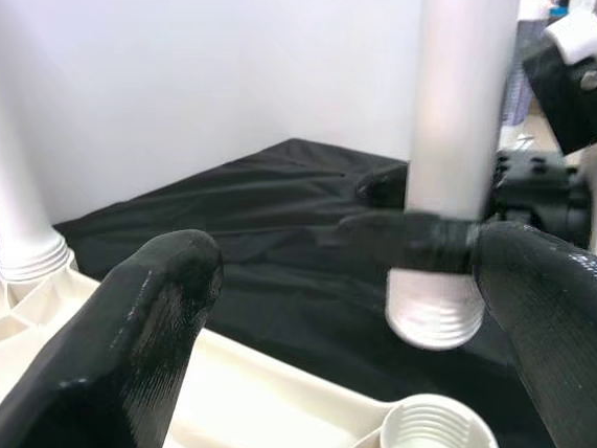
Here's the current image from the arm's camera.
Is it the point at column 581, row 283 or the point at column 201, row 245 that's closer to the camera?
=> the point at column 581, row 283
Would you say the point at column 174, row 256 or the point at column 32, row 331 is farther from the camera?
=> the point at column 32, row 331
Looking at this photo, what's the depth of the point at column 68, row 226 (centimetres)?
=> ~45.4 cm
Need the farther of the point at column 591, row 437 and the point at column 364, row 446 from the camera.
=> the point at column 364, row 446
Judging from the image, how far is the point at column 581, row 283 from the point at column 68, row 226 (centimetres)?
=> ~48.3 cm
